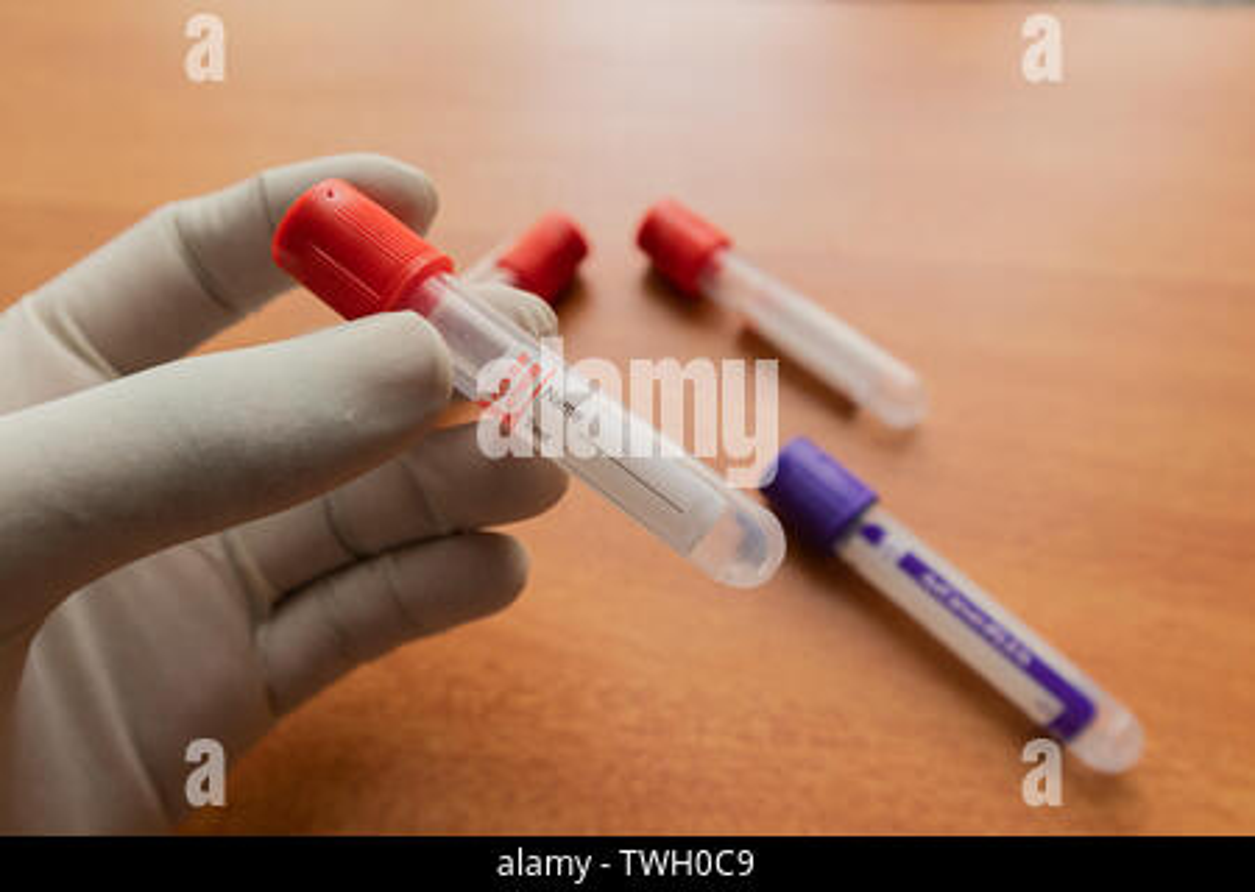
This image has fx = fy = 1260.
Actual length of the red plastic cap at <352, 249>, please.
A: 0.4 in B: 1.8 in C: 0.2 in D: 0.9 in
D: 0.9 in
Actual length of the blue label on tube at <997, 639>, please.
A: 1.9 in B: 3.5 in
A: 1.9 in
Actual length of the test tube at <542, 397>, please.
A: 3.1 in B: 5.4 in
A: 3.1 in
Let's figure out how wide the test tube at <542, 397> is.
0.5 in
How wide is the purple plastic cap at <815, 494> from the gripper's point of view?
0.7 in
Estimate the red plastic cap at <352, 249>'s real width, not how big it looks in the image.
0.6 in
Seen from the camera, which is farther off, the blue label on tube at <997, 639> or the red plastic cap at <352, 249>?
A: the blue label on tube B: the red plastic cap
A: the blue label on tube
